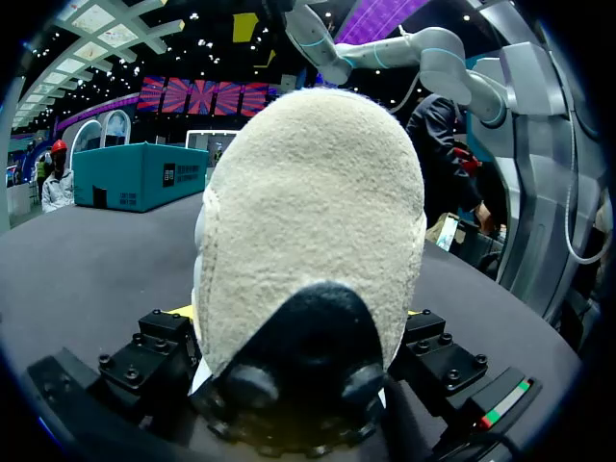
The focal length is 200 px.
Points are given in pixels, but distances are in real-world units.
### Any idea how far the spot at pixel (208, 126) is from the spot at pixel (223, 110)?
56.0 centimeters

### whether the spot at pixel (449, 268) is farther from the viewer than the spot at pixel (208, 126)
no

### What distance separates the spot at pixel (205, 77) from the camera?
364.0 centimeters

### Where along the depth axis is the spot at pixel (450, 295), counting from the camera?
18.1 centimeters

